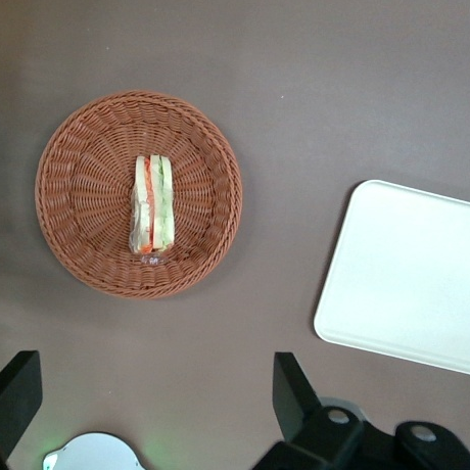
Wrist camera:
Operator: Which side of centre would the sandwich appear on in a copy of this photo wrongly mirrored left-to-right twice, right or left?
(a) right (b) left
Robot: (b) left
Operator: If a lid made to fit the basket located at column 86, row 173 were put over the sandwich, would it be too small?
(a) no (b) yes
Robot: (a) no
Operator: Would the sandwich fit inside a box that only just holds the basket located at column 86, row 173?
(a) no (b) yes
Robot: (b) yes
